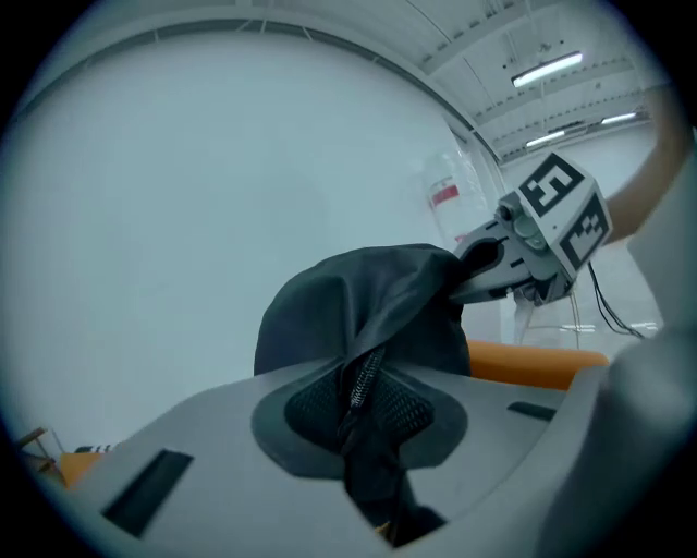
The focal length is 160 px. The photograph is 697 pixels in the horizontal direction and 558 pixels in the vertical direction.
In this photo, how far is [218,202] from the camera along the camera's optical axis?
35.4 centimetres

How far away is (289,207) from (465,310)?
94.3 centimetres

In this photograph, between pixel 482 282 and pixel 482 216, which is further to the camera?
pixel 482 216

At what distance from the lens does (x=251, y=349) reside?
37.1cm

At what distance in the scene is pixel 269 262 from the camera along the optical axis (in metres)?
0.418

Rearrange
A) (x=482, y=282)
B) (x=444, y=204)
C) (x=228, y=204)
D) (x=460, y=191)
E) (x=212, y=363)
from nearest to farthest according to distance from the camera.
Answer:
(x=482, y=282), (x=212, y=363), (x=228, y=204), (x=460, y=191), (x=444, y=204)

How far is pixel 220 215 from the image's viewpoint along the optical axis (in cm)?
35.7

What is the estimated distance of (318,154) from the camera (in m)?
0.517

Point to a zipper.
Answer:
(359,387)

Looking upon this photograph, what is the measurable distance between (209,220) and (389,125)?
1.045 m

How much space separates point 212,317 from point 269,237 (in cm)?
26.0

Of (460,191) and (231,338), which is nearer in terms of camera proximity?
(231,338)

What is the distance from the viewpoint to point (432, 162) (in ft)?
2.307

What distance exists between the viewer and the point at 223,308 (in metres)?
0.350

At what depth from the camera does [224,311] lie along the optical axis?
13.79 inches

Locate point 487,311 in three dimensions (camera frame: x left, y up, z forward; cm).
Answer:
(-66.7, -17.0, 67.0)

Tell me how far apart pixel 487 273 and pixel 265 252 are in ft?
1.542

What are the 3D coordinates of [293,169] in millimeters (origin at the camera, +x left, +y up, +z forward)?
(193, 354, 468)

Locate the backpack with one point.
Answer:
[370,306]
